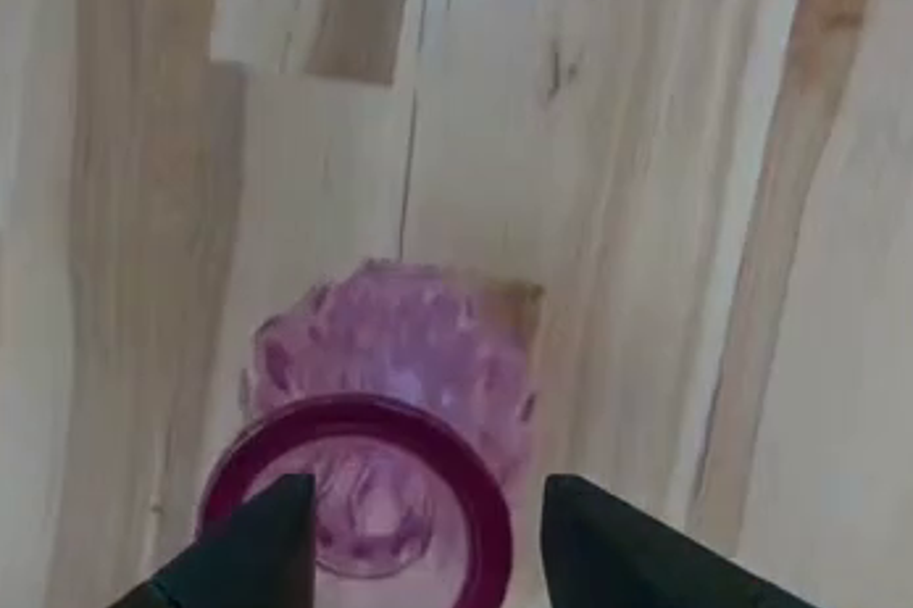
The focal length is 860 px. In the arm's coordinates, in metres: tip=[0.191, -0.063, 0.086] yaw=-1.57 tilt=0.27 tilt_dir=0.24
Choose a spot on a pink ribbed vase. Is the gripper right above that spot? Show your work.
Pink ribbed vase: pixel (385, 346)
Going straight down, the gripper lands at: (433, 409)
Error right in the image ~ -0.012 m
Error up in the image ~ 0.016 m
Image right, in the arm's axes = (cos(yaw), sin(yaw)) = (cos(-1.57), sin(-1.57)) = (0.001, -1.000)
Image up, in the arm's axes = (-sin(yaw), cos(yaw)) = (1.000, 0.001)
Move = error right * image right + error up * image up = -0.012 * (0.001, -1.000) + 0.016 * (1.000, 0.001) = (0.016, 0.012) m
Target = tip + move = (0.191, -0.063) + (0.016, 0.012) = (0.207, -0.051) m
Length of the move = sqrt(0.016**2 + 0.012**2) = 0.02000 m
Lined up (within 0.02 m)? 0.02000 >= 0.02, so no
